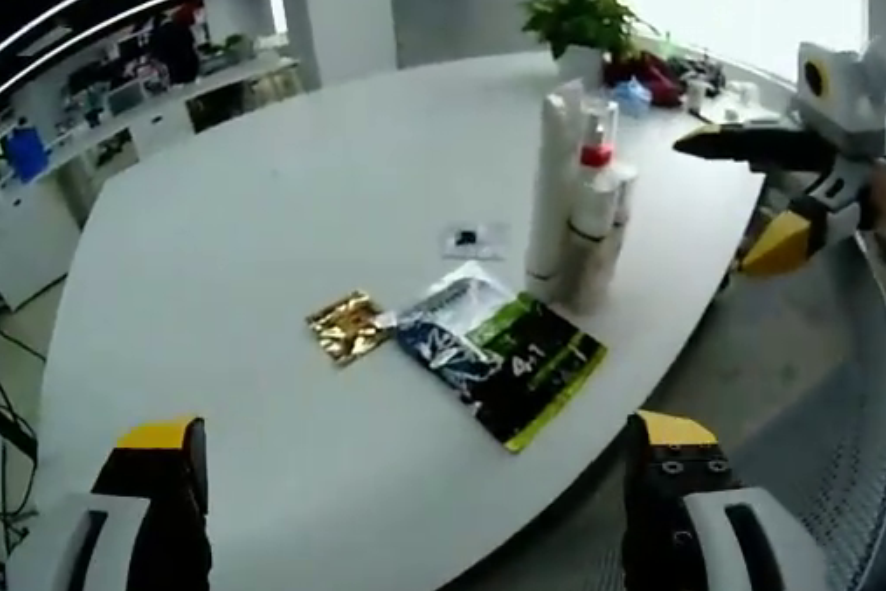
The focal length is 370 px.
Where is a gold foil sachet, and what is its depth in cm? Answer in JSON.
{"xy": [346, 329], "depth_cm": 31.4}
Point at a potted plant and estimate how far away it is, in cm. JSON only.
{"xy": [584, 20], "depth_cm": 71.4}
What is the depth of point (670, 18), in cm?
129.9
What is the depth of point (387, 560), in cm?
16.7
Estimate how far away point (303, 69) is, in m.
2.62
